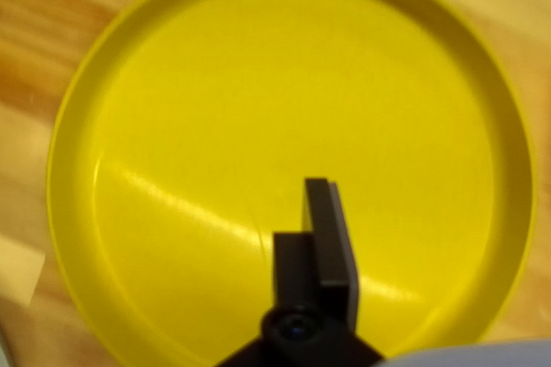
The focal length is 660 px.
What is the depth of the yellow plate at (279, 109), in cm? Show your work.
True span ≈ 24.2 cm
Edges: (47, 200), (522, 119)
Apparent span = sqrt((522 - 47)^2 + (200 - 119)^2) = 482 px
Depth = focal length * true span / apparent span = 660 * 24.2 / 482 = 33.1 cm
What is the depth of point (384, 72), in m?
0.33
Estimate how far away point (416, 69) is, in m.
0.33
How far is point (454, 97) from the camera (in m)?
0.33
